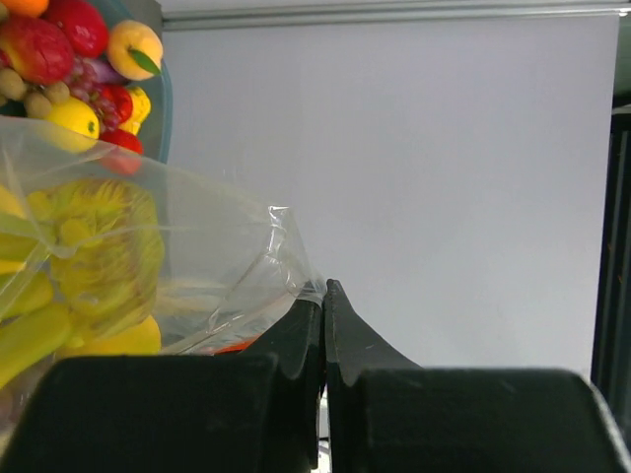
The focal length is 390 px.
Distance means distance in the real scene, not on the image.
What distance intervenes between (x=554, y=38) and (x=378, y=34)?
345 millimetres

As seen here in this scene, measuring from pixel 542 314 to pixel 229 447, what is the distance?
0.911 metres

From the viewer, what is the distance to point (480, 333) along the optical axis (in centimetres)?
81.7

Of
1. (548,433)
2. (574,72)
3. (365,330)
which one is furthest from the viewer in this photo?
(574,72)

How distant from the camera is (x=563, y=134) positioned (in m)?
0.759

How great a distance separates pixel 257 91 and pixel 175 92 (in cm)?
18.8

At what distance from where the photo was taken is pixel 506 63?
2.512 feet

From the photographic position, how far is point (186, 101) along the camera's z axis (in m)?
0.863

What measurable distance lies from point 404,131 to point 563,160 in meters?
0.320

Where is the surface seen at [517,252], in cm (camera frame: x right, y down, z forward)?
(40.6, 3.2, 79.1)

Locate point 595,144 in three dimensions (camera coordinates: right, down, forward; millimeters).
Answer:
(545, -184, 753)

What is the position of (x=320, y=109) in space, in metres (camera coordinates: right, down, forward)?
(0.001, -0.276, 0.833)

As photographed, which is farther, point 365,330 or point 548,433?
point 365,330

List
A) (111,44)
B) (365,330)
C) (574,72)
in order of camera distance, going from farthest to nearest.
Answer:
(574,72)
(111,44)
(365,330)

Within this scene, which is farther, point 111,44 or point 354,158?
point 354,158

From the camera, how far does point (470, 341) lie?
2.696 ft

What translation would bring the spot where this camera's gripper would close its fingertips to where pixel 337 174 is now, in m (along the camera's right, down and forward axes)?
(0.036, -0.155, 0.691)

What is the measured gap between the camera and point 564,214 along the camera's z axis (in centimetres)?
77.1

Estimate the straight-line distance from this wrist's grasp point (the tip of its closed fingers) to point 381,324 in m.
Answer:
0.738

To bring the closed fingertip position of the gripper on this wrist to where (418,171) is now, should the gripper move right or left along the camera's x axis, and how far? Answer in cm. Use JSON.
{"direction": "right", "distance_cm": 20.5}

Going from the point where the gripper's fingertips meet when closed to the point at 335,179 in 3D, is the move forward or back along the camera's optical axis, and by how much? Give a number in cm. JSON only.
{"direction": "forward", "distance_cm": 69.2}

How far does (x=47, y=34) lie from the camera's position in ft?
1.320

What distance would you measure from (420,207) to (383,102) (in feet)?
0.770

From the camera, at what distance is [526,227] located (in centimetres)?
78.4

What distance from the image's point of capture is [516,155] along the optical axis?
2.547ft

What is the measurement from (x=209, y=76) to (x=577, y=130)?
77.7cm
